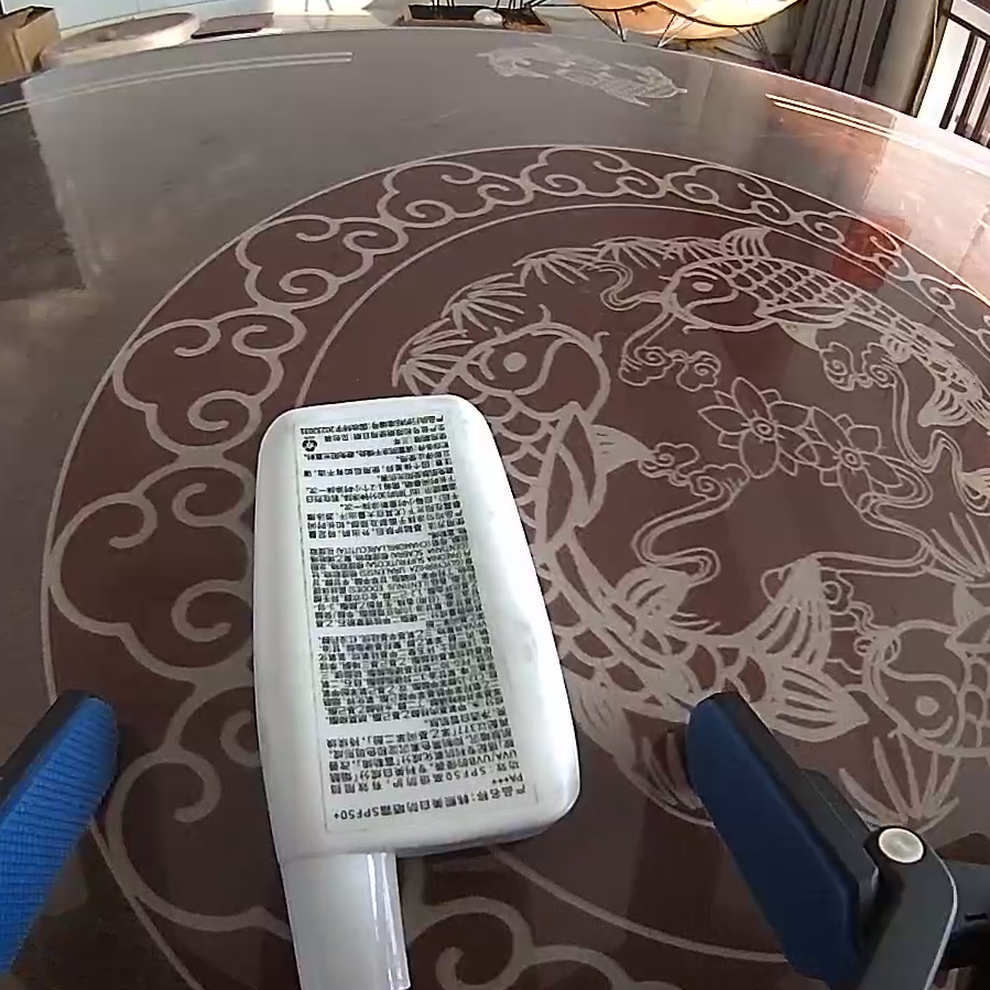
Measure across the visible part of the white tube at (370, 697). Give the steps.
Physical size ≈ 4.9 cm
Edges: (256, 714), (561, 669)
Apparent size = √((561 - 256)² + (714 - 669)²) = 308 px
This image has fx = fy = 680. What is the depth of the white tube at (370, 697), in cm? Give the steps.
Distance from the camera = focal length · physical size / apparent size = 680 · 4.9 / 308 = 10.8 cm
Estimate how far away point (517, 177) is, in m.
0.228
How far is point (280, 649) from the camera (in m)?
0.106
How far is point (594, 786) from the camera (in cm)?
10.8
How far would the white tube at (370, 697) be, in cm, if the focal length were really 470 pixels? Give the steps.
Distance from the camera = focal length · physical size / apparent size = 470 · 4.9 / 308 = 7.5 cm
